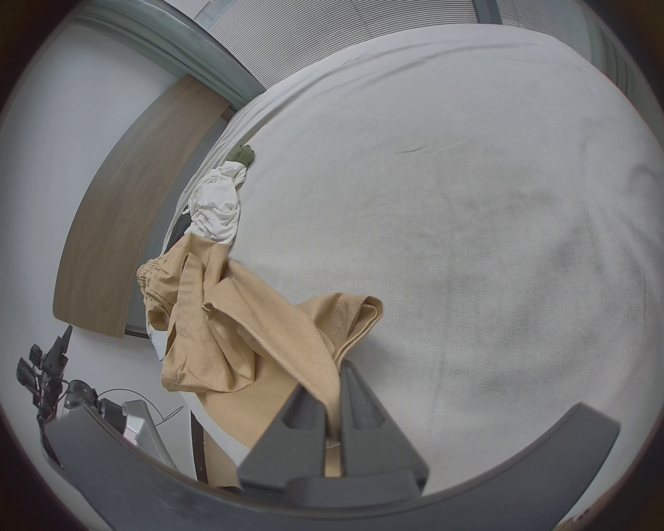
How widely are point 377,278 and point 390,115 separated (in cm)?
23.3

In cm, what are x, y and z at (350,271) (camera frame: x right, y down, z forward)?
(1.8, 0.5, 16.7)

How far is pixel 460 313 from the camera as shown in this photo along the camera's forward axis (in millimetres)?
109

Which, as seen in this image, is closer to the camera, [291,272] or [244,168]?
[291,272]

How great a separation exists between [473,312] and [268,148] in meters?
0.465

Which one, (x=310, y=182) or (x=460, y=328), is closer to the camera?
(x=460, y=328)

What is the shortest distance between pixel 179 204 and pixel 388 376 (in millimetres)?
1044

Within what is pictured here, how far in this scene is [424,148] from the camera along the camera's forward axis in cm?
16.1

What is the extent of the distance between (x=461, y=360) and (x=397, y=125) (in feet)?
0.870

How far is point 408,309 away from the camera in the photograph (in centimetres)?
13.0

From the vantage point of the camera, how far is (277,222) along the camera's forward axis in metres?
0.246

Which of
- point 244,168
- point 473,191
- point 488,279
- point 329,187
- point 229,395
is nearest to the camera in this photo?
point 488,279

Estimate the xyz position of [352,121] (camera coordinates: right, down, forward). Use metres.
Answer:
(0.033, -0.229, 0.235)

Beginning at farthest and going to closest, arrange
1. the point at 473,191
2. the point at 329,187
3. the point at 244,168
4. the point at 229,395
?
the point at 244,168
the point at 329,187
the point at 229,395
the point at 473,191

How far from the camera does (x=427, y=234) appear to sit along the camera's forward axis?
0.139 m

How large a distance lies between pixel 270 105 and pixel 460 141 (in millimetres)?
713

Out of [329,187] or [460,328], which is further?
[329,187]

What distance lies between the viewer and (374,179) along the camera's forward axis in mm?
182

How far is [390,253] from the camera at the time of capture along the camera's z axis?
0.151 m

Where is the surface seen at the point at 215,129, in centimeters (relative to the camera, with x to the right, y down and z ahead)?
(-76.4, -89.9, 87.5)

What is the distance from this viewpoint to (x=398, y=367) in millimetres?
120

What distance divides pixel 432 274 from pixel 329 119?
316 mm

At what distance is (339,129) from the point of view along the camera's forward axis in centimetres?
24.3
